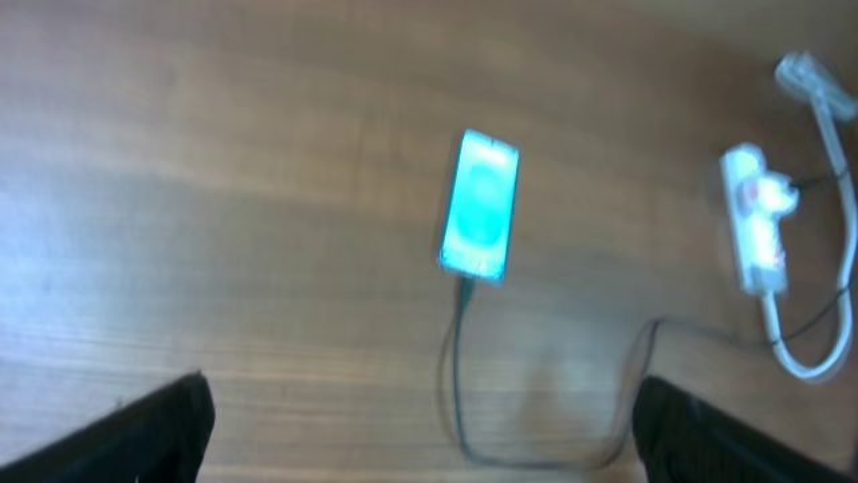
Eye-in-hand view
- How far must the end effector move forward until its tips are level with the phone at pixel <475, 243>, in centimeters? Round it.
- That'd be 31 cm.
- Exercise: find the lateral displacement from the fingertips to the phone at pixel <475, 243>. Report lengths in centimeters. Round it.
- 4 cm to the right, roughly.
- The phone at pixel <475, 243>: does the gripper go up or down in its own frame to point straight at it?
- The gripper should go down.
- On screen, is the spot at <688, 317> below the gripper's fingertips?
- No.
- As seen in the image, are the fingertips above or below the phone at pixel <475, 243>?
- In the image, the fingertips are below the phone at pixel <475, 243>.
